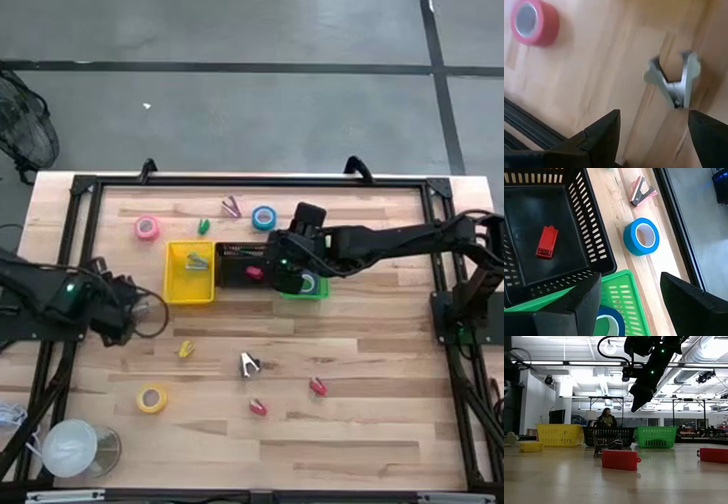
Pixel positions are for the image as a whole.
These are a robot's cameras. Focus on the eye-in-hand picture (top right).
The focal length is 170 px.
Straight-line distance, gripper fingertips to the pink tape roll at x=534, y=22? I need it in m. I'd put it at 0.203 m.
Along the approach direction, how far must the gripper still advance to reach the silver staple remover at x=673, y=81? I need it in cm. 7.1 cm from the fingertips.
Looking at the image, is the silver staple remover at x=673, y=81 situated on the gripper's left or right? From what I can see, right.
